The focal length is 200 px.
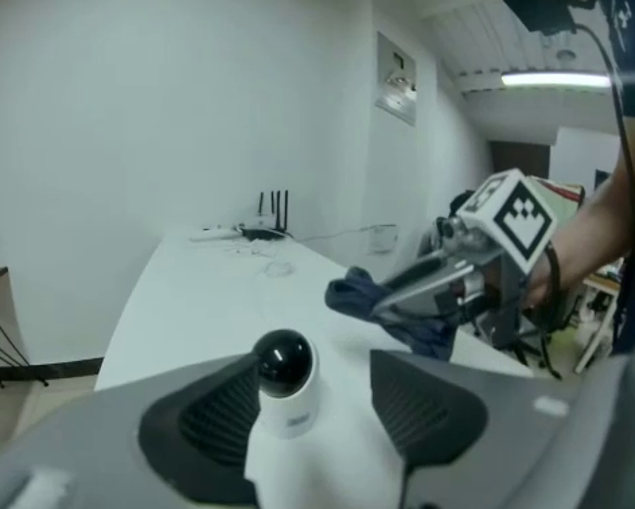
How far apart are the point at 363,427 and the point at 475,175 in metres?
4.070

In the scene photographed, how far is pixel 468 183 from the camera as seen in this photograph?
2.700 metres

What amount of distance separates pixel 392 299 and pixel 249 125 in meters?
1.119

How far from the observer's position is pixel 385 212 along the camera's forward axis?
138.9cm

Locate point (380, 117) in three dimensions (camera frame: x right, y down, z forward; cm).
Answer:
(40.2, -86.2, 111.1)

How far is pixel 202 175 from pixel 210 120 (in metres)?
0.280

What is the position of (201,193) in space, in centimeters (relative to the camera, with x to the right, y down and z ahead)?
(-58.1, -30.9, 89.8)

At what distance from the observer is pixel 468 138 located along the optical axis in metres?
2.433

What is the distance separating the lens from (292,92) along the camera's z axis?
3.198ft

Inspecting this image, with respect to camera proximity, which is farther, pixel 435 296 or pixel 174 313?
pixel 174 313

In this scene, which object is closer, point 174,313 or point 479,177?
point 174,313

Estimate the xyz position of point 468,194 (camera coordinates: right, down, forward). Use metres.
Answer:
(1.235, -0.485, 1.406)

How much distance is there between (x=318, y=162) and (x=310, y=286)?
96.7cm

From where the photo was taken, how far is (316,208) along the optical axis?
131.0 centimetres

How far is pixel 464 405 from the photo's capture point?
0.139 feet

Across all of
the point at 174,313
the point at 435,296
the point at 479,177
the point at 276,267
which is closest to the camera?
the point at 435,296

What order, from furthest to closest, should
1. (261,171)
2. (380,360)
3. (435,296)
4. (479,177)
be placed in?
1. (479,177)
2. (261,171)
3. (435,296)
4. (380,360)

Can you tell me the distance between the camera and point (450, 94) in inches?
75.36

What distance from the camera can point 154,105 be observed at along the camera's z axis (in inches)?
24.79

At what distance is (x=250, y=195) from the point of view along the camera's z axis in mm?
1053

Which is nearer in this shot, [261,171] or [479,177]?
[261,171]

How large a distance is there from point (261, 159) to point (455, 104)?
9.193ft

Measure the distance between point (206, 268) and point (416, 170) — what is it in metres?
1.615
